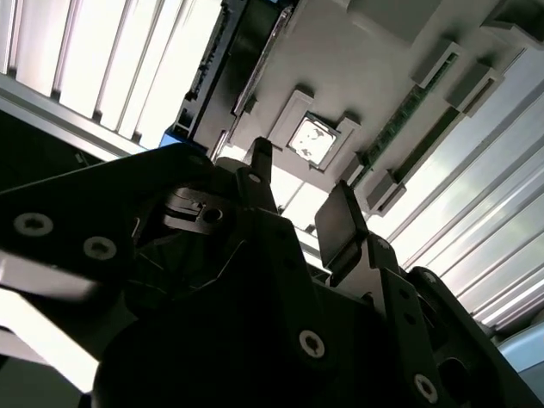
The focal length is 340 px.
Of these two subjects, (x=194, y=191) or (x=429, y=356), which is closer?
(x=429, y=356)

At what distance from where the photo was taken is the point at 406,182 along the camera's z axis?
322 mm

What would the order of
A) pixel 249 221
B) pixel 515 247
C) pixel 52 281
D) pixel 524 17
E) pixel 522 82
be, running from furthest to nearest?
pixel 515 247 → pixel 522 82 → pixel 524 17 → pixel 249 221 → pixel 52 281

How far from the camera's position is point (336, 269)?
12.8 centimetres

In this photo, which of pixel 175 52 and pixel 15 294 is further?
pixel 175 52

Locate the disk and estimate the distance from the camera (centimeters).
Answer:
[241,62], 13.7 centimeters

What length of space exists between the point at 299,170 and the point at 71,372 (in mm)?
275

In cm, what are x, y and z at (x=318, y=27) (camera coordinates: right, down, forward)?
(3.5, -13.5, 25.7)

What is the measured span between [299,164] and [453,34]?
0.158 meters

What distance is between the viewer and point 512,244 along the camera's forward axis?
0.362m

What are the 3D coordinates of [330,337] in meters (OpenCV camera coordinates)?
(0.012, 0.027, 0.068)

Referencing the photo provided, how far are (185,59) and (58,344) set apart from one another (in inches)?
10.61

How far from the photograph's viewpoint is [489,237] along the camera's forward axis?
359mm

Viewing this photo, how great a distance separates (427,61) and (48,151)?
4.579ft

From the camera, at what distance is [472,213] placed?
1.133 ft

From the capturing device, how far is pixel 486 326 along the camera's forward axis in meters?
0.430

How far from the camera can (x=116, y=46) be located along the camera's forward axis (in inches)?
11.15

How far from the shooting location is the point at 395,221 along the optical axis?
35.8cm
